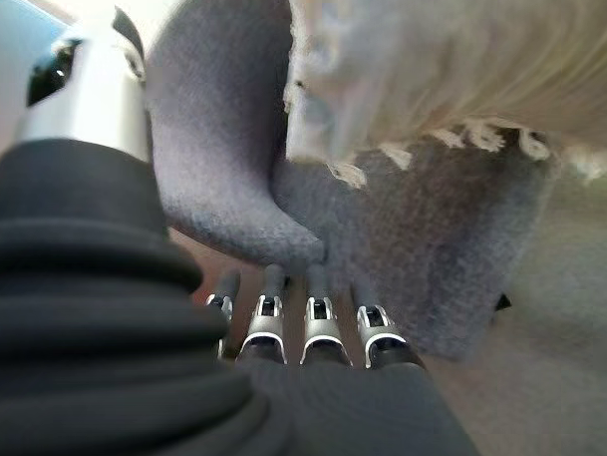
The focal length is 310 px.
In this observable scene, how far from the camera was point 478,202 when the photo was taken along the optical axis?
38.4 cm

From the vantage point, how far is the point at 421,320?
0.380 metres

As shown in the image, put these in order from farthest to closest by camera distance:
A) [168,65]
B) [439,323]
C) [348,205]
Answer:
[168,65], [348,205], [439,323]

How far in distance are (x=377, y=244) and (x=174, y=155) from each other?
446 mm

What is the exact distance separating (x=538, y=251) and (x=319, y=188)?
1.554 feet

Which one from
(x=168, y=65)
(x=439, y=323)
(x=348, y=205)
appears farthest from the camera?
(x=168, y=65)

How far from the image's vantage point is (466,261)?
38.0cm

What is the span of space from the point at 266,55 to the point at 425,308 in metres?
0.693

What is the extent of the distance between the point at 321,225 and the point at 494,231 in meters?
0.252

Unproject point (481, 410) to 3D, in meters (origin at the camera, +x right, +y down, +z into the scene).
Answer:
(0.334, 0.342, 0.652)

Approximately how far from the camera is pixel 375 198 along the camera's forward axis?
478 mm

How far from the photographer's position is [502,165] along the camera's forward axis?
387 millimetres

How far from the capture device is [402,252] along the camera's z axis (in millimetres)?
417

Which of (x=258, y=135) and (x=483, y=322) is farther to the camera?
(x=258, y=135)

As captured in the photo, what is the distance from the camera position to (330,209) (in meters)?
0.551

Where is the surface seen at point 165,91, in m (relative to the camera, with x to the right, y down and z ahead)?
(-0.331, -0.329, 0.721)

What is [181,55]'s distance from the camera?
0.733 meters

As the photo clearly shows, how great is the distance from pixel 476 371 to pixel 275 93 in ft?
2.544

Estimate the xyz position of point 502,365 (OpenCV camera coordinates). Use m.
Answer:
(0.379, 0.261, 0.657)

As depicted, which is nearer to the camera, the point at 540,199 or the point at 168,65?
the point at 540,199

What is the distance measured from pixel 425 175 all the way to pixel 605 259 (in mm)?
437

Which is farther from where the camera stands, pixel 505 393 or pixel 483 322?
pixel 505 393

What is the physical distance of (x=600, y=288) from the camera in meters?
0.603
